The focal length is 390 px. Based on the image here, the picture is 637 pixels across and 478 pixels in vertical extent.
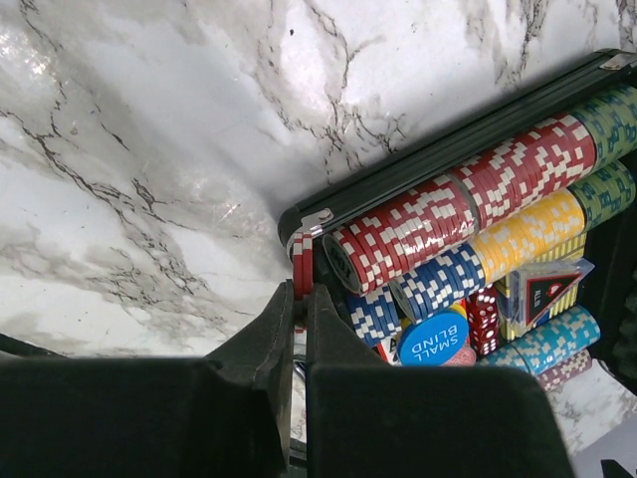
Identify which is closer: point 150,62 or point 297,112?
point 150,62

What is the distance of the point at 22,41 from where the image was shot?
5.21 inches

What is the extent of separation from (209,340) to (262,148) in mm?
122

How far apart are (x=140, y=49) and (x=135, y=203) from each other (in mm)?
65

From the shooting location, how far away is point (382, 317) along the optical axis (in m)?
0.209

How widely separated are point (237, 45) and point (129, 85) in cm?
4.5

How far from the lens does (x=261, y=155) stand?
18.4cm

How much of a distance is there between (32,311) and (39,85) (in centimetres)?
10.8

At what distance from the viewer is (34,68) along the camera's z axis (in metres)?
0.137

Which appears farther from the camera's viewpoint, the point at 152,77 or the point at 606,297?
the point at 606,297

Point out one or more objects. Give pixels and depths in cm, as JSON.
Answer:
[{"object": "blue disc", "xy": [435, 339], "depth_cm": 24.6}]

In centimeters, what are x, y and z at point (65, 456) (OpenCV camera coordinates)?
(-1.9, 1.6, 2.9)

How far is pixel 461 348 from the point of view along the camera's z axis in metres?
0.276

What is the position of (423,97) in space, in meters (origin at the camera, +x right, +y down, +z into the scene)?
(0.052, -0.074, 0.196)

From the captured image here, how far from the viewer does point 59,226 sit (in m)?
0.169

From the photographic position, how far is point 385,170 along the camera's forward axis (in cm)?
19.0

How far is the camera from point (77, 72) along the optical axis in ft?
0.465
